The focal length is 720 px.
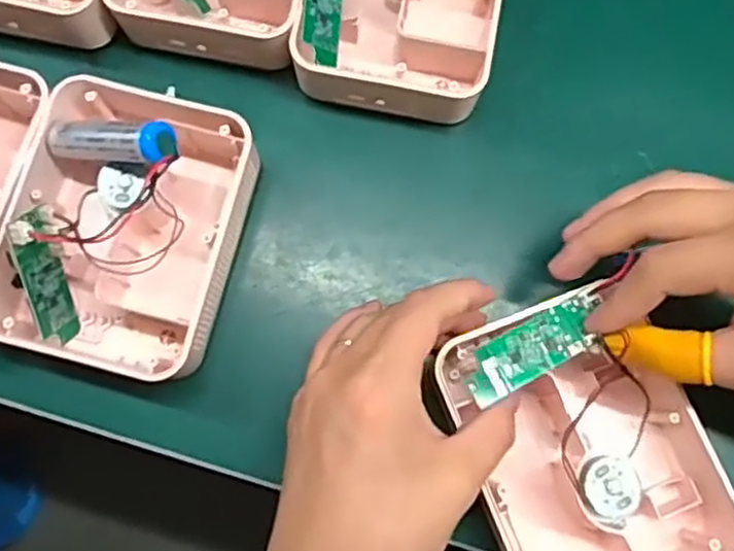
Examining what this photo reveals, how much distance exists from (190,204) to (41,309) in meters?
0.087

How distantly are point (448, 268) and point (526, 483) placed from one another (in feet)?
0.363

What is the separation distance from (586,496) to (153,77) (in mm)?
296

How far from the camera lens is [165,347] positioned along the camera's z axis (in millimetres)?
349

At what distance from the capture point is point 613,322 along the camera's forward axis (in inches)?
11.93

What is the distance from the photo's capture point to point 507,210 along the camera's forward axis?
1.264ft

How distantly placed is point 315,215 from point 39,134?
13.7 centimetres

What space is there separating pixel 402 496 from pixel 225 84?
0.746 feet

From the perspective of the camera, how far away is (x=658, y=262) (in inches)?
10.93

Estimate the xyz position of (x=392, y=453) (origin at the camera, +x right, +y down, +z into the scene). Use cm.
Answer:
(1.0, 6.6, 27.7)

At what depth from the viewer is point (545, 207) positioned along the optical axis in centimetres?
38.7

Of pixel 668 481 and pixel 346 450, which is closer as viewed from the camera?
pixel 346 450

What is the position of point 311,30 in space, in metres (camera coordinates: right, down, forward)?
(-0.027, -0.119, 0.342)

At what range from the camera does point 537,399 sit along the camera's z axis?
354 millimetres

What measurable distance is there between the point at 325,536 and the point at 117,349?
0.144 m

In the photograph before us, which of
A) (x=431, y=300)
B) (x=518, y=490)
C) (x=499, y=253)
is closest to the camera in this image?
(x=431, y=300)

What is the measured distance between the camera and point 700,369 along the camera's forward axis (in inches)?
11.16

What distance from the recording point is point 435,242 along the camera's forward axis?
1.239 feet

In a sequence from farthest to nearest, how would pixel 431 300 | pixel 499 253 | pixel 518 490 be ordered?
1. pixel 499 253
2. pixel 518 490
3. pixel 431 300

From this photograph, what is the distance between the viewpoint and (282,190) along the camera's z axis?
0.374 metres

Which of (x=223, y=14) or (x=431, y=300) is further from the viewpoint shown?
(x=223, y=14)

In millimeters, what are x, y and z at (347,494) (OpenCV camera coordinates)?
(-7, 81, 274)

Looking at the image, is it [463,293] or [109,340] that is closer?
[463,293]
